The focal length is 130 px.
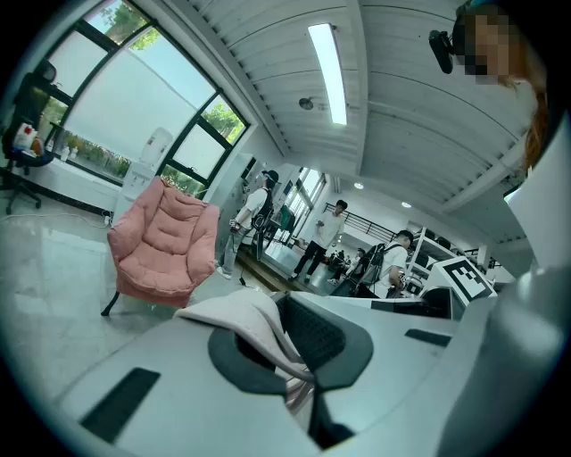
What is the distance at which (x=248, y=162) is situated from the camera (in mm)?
2181

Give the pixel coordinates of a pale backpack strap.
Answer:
(250,317)

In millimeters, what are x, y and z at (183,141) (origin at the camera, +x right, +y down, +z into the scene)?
(-1655, -1402, 1702)

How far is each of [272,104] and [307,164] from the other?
1.58 m

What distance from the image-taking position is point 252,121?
7.812ft

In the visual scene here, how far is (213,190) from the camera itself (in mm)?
2353

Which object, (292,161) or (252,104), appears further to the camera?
(292,161)

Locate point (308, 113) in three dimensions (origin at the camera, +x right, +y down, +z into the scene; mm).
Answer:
(426, -2000, 1972)

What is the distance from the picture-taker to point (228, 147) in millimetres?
2430

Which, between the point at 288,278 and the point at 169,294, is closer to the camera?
the point at 169,294

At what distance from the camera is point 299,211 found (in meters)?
5.21

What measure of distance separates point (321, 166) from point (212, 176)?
2419mm

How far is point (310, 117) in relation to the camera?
2027mm

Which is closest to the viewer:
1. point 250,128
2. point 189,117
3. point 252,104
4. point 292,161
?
point 189,117

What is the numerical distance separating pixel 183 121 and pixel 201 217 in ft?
6.13

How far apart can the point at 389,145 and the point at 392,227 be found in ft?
14.10

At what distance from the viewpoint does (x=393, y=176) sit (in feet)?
7.10

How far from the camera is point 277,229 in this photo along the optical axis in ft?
15.02
